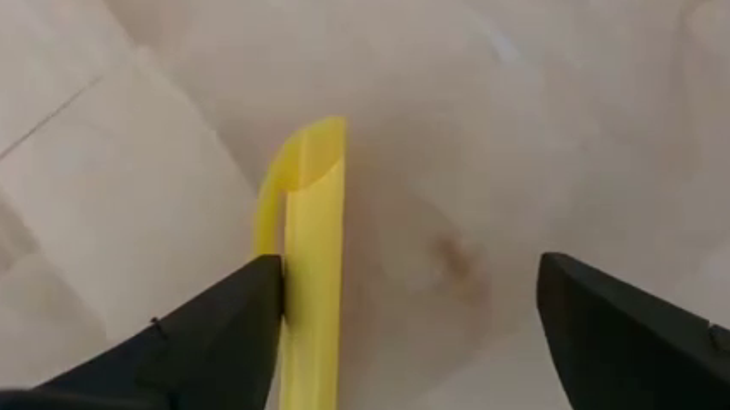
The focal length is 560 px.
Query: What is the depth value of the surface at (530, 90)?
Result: The camera is 0.119 metres from the surface at (530, 90).
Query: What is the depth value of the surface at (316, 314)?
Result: The camera is 0.112 metres from the surface at (316, 314).
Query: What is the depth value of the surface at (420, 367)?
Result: The camera is 0.123 metres from the surface at (420, 367).
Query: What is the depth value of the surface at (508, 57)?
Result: The camera is 0.119 metres from the surface at (508, 57).
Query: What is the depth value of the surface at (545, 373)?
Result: The camera is 0.122 metres from the surface at (545, 373).
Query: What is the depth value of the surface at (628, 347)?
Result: The camera is 0.077 metres from the surface at (628, 347).
